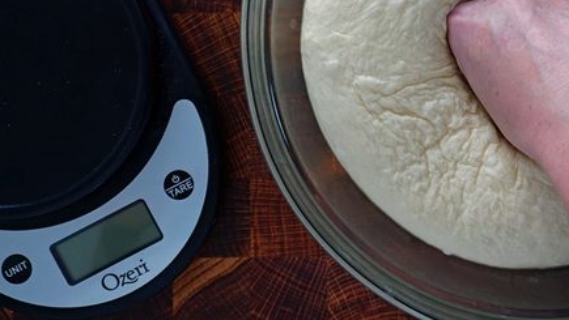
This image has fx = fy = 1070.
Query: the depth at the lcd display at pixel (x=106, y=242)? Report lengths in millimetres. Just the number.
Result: 516
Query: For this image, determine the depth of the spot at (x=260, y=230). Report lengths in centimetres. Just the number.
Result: 53
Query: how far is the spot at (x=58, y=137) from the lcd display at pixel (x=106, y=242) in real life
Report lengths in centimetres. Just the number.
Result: 6
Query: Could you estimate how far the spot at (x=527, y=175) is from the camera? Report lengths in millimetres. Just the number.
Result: 472
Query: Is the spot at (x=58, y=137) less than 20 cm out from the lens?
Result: no
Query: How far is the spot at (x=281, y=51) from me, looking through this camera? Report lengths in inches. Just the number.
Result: 20
